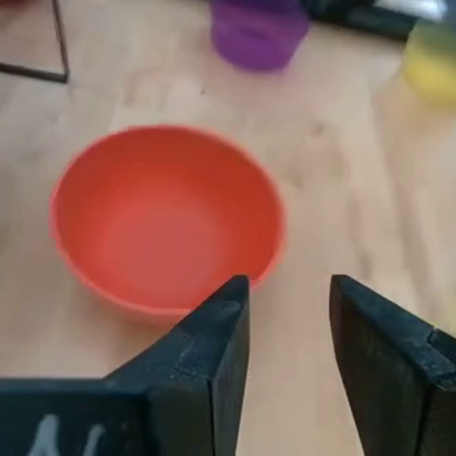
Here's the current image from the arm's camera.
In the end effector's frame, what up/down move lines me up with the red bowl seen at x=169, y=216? 2.0 inches down
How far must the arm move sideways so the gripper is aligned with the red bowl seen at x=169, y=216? 3.1 inches to the left
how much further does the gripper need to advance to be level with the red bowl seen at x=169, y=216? roughly 8.5 inches
